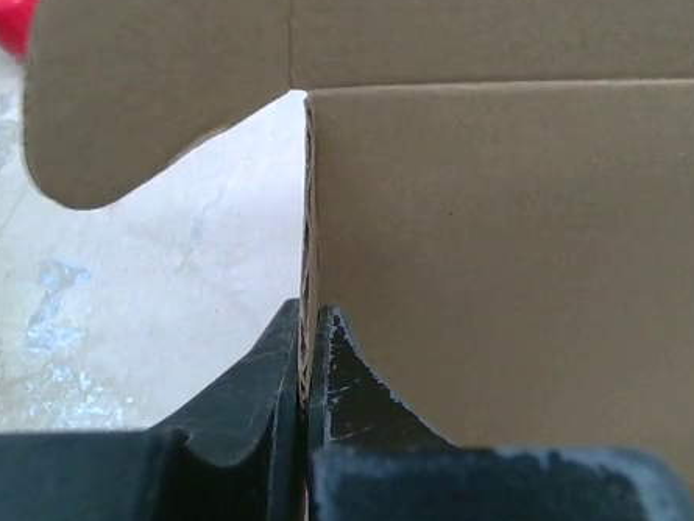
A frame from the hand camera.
Which is further off, the surface at [258, 506] or the surface at [328, 326]? Tell me briefly. Answer: That's the surface at [328, 326].
Work out how far the surface at [253, 189] is from the camera's viewpoint. In cm, please. Tell me briefly. Answer: I'd estimate 38.6 cm.
How far off is the surface at [682, 198] from whoever took this picture? In cm, please. Tell me briefly. Answer: The camera is 17.7 cm from the surface at [682, 198].
